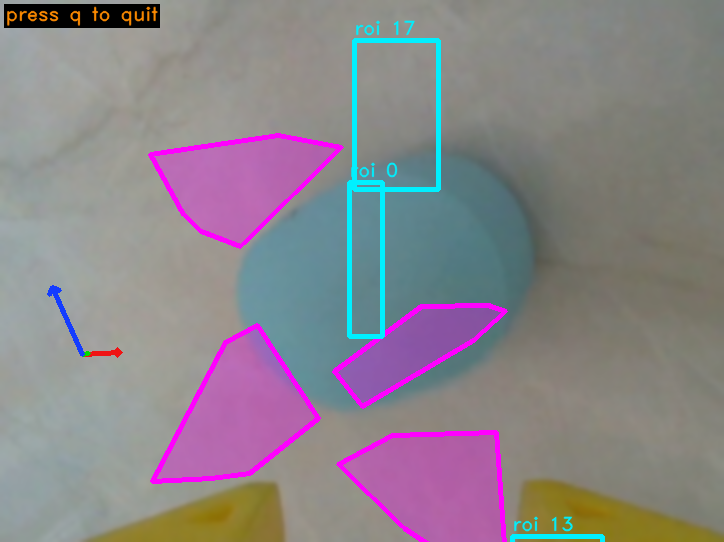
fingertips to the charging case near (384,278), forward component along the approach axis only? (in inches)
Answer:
About 0.8 inches.
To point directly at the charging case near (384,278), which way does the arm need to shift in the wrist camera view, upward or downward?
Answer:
Up.
